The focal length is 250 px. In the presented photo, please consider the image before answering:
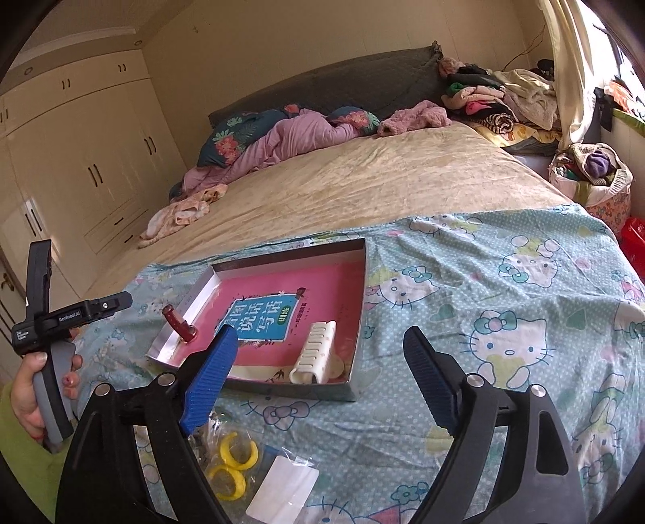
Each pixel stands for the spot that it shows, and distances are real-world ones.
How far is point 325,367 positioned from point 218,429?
0.392ft

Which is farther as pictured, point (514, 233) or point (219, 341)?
point (514, 233)

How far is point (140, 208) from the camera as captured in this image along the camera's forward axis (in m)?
1.99

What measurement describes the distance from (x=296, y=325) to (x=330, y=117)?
143.8 cm

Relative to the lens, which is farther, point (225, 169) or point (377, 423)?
point (225, 169)

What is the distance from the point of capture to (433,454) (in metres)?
0.14

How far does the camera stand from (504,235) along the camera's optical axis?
1.009 ft

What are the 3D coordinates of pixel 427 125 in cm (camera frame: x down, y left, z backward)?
(-76.4, -58.5, -110.5)

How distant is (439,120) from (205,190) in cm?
129.4

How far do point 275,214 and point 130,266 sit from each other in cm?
70.6

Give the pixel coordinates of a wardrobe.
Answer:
(80, 161)

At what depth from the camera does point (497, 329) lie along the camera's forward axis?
198 mm

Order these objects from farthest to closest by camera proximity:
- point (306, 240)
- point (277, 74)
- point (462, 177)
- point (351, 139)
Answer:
point (277, 74)
point (351, 139)
point (462, 177)
point (306, 240)

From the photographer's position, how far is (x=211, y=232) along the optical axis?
2.429 ft

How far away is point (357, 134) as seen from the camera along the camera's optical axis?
132.8 centimetres

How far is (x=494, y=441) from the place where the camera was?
121mm

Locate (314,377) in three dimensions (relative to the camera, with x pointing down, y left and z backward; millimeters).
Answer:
(96, 5, -197)

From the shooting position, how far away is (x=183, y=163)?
8.306 feet
